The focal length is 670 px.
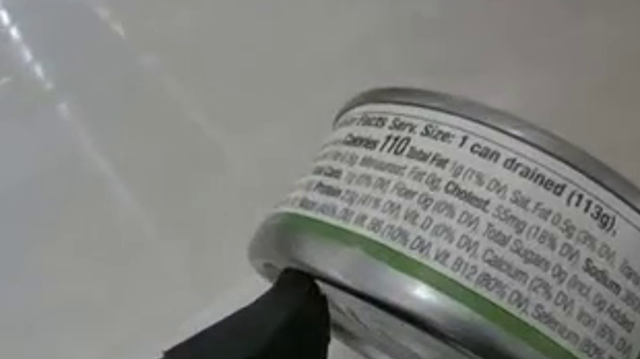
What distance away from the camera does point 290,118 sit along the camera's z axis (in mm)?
221

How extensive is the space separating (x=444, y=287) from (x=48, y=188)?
0.170 metres

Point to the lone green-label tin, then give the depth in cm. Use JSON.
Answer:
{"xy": [486, 271], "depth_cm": 8.6}

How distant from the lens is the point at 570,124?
0.649 feet

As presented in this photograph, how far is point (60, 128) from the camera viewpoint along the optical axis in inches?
9.29

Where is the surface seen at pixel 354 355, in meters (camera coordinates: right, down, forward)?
(0.009, 0.046, 0.177)

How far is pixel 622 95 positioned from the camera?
19.9 centimetres

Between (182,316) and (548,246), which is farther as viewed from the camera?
(182,316)

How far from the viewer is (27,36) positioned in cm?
26.2

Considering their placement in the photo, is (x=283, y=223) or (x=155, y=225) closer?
(x=283, y=223)

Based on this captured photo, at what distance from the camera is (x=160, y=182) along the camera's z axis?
218 millimetres

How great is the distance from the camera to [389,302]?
8.9cm

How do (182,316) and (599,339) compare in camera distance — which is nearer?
(599,339)

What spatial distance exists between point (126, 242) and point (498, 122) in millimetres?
142

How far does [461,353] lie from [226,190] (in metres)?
0.133

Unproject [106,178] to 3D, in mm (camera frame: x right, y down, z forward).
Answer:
(-64, 0, 223)

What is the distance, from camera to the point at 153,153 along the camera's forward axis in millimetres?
224

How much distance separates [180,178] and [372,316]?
128 mm
